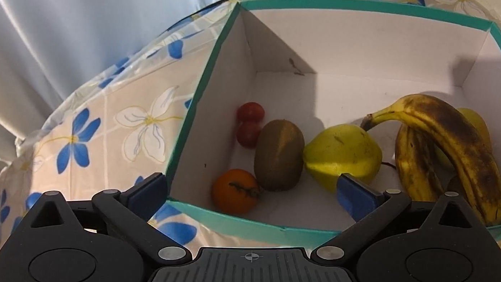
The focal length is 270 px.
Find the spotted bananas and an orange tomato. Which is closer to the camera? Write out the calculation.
Spotted bananas: at (457, 146), depth ≈ 16.1 cm
Orange tomato: at (235, 191), depth ≈ 21.7 cm
Comparison: 16.1 < 21.7
Closer: spotted bananas
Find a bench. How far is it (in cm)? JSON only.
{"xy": [113, 125], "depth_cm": 34.3}
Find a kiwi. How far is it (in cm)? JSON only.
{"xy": [279, 156], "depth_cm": 22.8}
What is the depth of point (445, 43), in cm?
22.8
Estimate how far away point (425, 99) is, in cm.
20.1
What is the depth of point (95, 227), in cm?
8.1
